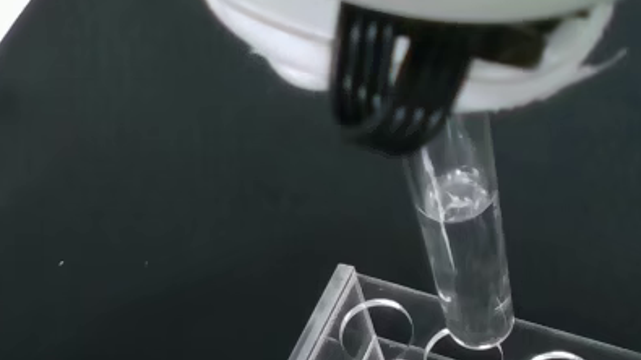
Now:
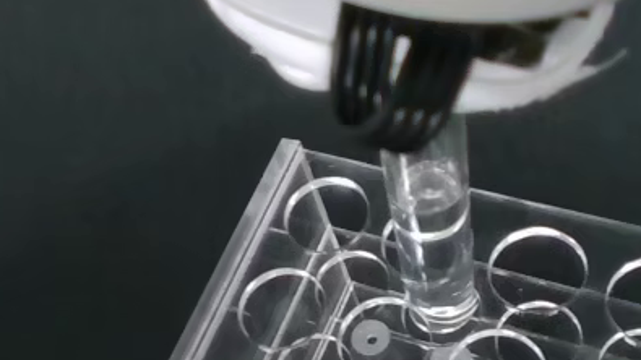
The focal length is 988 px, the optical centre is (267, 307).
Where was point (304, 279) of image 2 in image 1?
out of view
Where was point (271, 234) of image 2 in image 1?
[328, 342]
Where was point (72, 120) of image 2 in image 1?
[142, 227]
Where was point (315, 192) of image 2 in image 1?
[365, 310]
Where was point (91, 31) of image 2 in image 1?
[161, 148]
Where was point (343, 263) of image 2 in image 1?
out of view
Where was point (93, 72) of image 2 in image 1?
[162, 184]
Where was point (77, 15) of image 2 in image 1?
[149, 133]
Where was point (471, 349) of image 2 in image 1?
out of view
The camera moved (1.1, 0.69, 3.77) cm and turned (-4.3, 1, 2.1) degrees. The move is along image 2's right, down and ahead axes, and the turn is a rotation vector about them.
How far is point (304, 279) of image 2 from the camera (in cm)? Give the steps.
Match in image 1: out of view, so can't triangulate
Depth ≈ 25.1 cm
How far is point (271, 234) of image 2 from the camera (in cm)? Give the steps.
Match in image 1: (328, 342)
Lens distortion: small
With the camera's turn undone = (328, 342) rotated by (4.3, -1, -2.1) degrees = (311, 266)
Shift in x = 311 − 271 = 40 px
Pixels from centre = 311 − 267 = 44 px
Depth = (focal length × move right − pixels from centre × move ahead) ÷ shift = (988 × 1.1 − 44 × 3.77) ÷ 40 = (1086.8 − 165.88) ÷ 40 = 920.92 ÷ 40 = 23.0 cm
